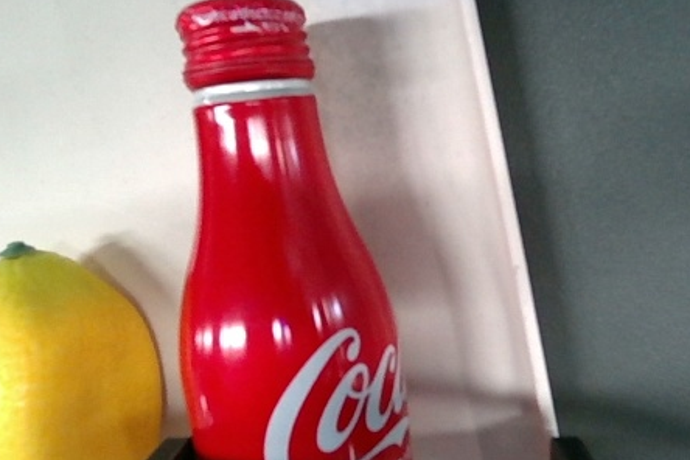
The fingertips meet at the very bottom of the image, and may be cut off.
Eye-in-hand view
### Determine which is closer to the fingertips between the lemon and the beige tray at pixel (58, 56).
The lemon

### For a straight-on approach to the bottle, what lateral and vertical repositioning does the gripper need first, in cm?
Left 1.3 centimetres / up 3.9 centimetres

